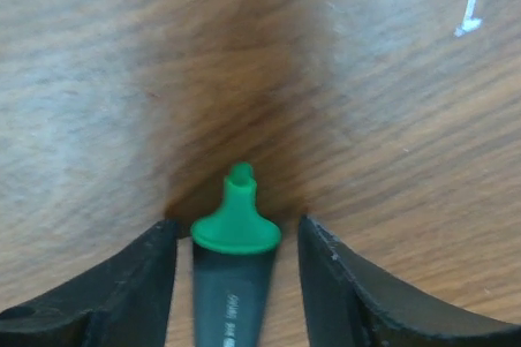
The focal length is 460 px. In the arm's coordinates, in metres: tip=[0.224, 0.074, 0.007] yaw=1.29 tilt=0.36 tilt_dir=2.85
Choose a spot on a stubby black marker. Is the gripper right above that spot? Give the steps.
Stubby black marker: pixel (235, 241)
Spot straight below the gripper: (234, 227)
Offset right in the image ≈ 0.001 m
Offset up in the image ≈ -0.001 m
Image right, in the arm's axes = (cos(yaw), sin(yaw)) = (cos(1.29), sin(1.29)) = (0.277, 0.961)
Image up, in the arm's axes = (-sin(yaw), cos(yaw)) = (-0.961, 0.277)
Move = offset right * image right + offset up * image up = 0.001 * (0.277, 0.961) + (-0.001) * (-0.961, 0.277) = (0.001, 0.001) m
Target = tip + move = (0.224, 0.074) + (0.001, 0.001) = (0.225, 0.075) m
Distance to move = sqrt(0.001^2 + 0.001^2) = 0.001 m
Lined up (within 0.02 m)? 0.001 < 0.02, so yes
